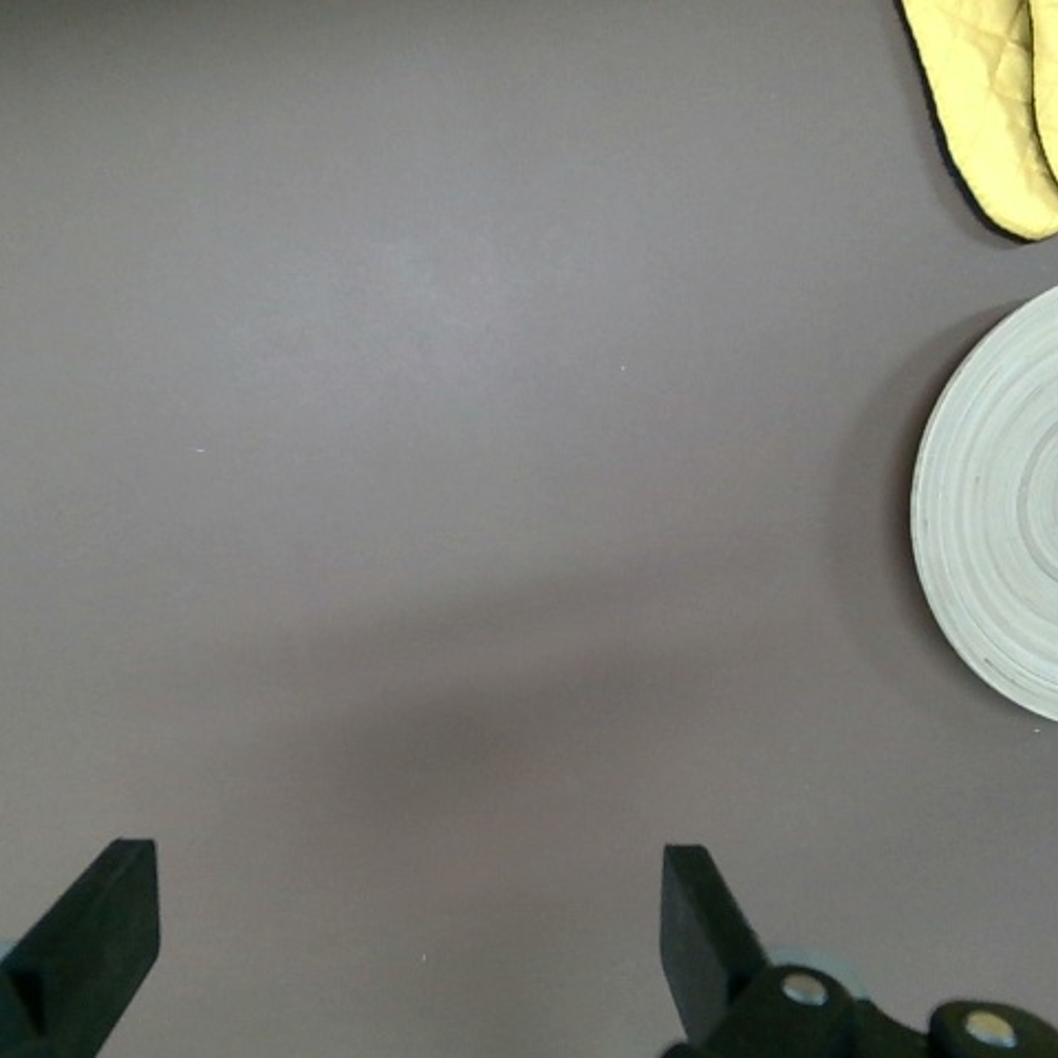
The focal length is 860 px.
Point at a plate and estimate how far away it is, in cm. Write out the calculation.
Position in the image: (1041, 461)
Edges: (1039, 298), (1039, 713)
Span in the image = 713 - 298 = 415 px
Real span ~ 27.1 cm
Depth = focal length * real span / span in the image = 860 * 27.1 / 415 = 56.2 cm
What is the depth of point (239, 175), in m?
0.533
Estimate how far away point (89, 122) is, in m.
0.528
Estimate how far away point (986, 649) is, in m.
0.561
